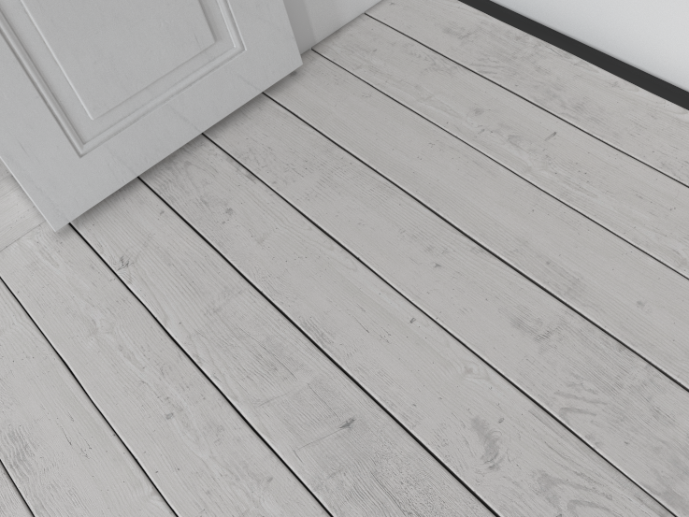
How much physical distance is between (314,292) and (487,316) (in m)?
0.32

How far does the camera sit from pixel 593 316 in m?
1.37

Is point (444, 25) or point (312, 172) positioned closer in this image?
point (312, 172)

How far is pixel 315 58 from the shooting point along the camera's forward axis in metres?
1.98

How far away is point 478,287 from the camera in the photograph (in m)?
1.46

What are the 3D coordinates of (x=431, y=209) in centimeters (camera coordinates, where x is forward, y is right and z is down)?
(161, 17, -9)

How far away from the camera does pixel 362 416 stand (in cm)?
135

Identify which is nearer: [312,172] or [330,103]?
[312,172]

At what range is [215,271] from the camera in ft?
5.31

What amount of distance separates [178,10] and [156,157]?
324 millimetres

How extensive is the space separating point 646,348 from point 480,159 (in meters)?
0.53

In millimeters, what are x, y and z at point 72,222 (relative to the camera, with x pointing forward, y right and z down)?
(1793, -577, -76)

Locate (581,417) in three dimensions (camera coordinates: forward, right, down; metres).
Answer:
(1.27, 0.36, 0.25)

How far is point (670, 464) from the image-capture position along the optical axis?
1.19 meters

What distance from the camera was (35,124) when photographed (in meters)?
1.59

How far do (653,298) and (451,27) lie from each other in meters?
0.88

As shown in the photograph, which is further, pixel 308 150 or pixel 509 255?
pixel 308 150

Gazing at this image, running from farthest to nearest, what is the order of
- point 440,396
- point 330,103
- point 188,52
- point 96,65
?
point 330,103, point 188,52, point 96,65, point 440,396

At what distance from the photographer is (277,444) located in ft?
4.46

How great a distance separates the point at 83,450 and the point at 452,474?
2.05ft

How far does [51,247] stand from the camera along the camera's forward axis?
1.76 metres

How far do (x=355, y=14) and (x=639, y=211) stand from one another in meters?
0.92

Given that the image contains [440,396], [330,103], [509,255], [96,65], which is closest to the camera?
[440,396]
